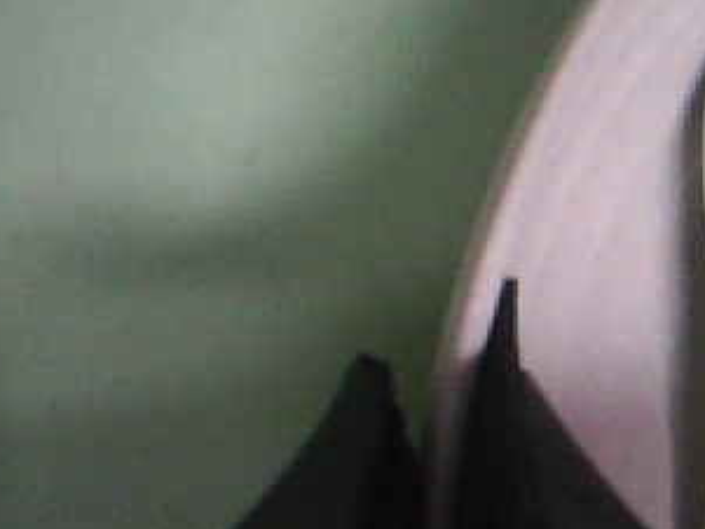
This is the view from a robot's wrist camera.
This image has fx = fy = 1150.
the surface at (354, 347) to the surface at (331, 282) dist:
10 millimeters.
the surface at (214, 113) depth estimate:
149 millimeters.
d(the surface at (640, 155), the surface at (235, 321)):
61 millimeters.
